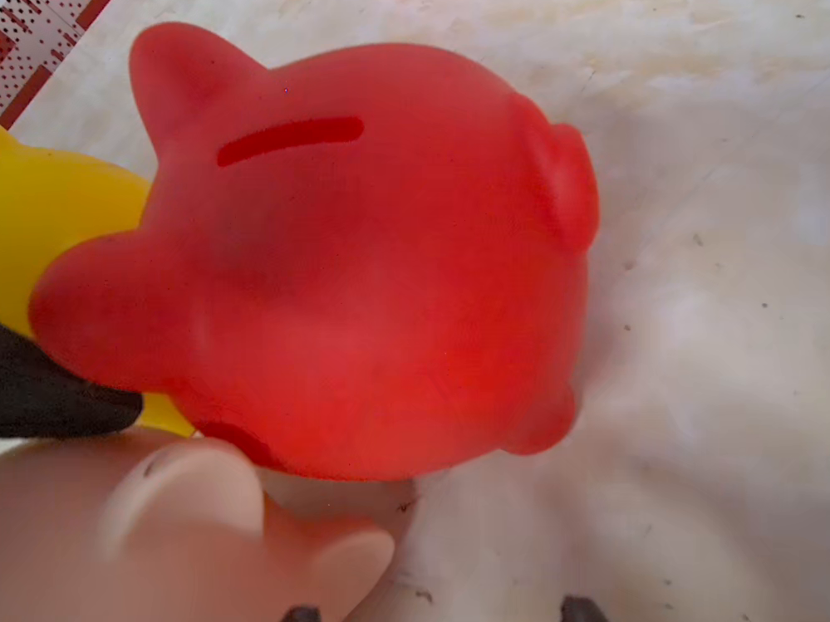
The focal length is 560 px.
The red piggy bank at pixel column 341, row 289 has a width of 3.9 inches.
The red piggy bank at pixel column 341, row 289 sits 4.0 inches from the camera.
In camera coordinates, the pale pink piggy bank at pixel column 58, row 621 has a depth of 3.9 inches.
